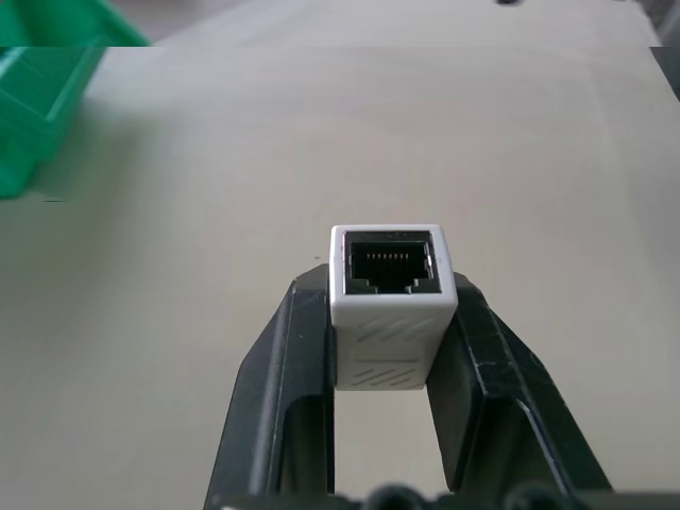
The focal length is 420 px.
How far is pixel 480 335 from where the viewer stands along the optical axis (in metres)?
0.066

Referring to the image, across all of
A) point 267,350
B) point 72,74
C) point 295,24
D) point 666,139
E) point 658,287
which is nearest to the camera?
point 267,350

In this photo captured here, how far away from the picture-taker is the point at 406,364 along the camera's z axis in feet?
0.255

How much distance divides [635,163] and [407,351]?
20.7 cm

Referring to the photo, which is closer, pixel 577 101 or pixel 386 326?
pixel 386 326

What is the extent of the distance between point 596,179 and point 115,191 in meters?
0.225

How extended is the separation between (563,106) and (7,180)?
0.292 meters

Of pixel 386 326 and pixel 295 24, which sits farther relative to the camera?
pixel 295 24

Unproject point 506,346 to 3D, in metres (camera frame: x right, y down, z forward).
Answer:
(0.026, 0.014, 0.065)

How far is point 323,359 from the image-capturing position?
0.205 feet

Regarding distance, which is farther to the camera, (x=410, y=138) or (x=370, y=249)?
(x=410, y=138)

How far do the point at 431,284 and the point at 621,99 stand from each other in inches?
10.89

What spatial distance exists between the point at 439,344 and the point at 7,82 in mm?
180

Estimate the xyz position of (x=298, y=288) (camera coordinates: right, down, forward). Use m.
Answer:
(-0.008, 0.006, 0.077)

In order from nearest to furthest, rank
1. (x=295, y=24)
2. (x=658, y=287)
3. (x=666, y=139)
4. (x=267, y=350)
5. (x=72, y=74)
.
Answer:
(x=267, y=350)
(x=658, y=287)
(x=72, y=74)
(x=666, y=139)
(x=295, y=24)

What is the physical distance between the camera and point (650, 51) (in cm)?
32.8

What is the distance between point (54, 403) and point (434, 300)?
114mm

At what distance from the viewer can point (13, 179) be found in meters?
0.167

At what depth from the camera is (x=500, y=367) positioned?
6.2cm

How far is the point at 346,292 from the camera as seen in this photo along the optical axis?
0.068m

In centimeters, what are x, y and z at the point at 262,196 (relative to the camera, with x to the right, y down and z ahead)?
(-3.4, -2.7, 18.7)

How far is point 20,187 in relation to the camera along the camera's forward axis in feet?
0.568

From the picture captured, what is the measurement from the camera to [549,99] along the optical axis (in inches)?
10.33
